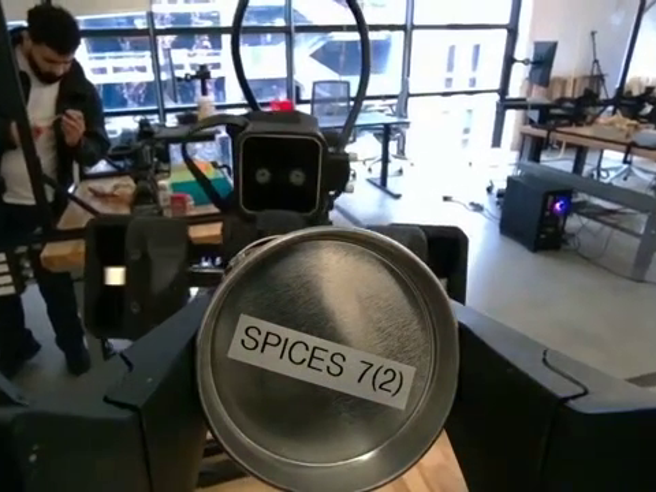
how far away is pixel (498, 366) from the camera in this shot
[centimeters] Approximately 7.6 centimeters.
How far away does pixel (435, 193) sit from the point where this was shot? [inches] 193.6 inches.
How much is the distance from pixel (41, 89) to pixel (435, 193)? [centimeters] I'd say 403.5 centimeters.
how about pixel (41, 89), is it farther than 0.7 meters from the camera yes
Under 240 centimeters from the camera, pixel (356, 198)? no
